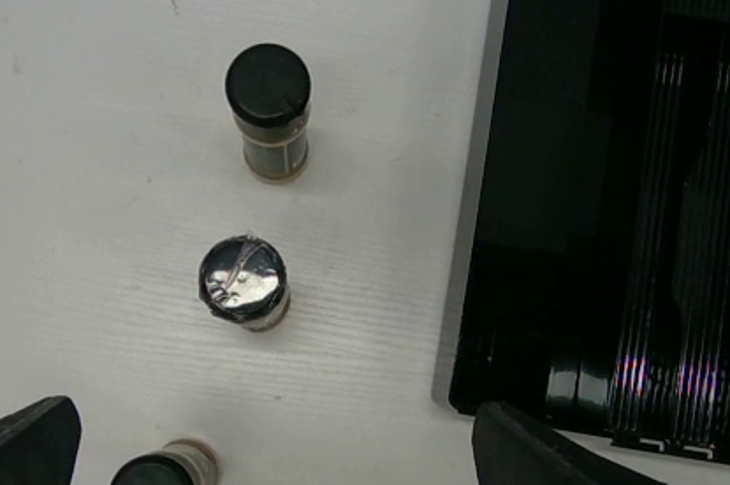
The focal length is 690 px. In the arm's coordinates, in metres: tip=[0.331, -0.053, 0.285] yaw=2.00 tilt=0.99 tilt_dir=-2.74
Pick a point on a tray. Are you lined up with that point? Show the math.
Tray: at (572, 167)
Going straight down, the gripper lands at: (278, 413)
Error right in the image ≈ 0.182 m
Error up in the image ≈ 0.151 m
Image right, in the arm's axes = (cos(yaw), sin(yaw)) = (cos(2.00), sin(2.00)) = (-0.416, 0.909)
Image up, in the arm's axes = (-sin(yaw), cos(yaw)) = (-0.909, -0.416)
Move = error right × image right + error up × image up = 0.182 × (-0.416, 0.909) + 0.151 × (-0.909, -0.416) = (-0.213, 0.103) m
Goal = tip + move = (0.331, -0.053) + (-0.213, 0.103) = (0.118, 0.050) m
Distance to move = √((-0.213)² + 0.103²) = 0.237 m
Lined up (within 0.02 m)? 0.237 ≥ 0.02, so no
